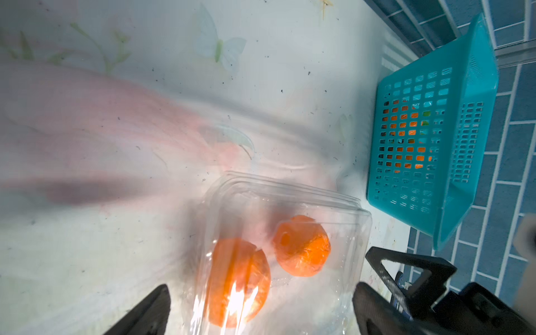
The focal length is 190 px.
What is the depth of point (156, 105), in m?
0.128
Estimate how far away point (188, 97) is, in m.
0.139
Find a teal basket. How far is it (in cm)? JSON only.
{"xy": [436, 98], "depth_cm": 23.8}
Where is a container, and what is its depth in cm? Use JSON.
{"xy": [250, 205], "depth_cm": 18.5}
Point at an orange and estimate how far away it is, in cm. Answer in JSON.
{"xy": [302, 246], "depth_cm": 19.0}
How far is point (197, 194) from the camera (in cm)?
15.3
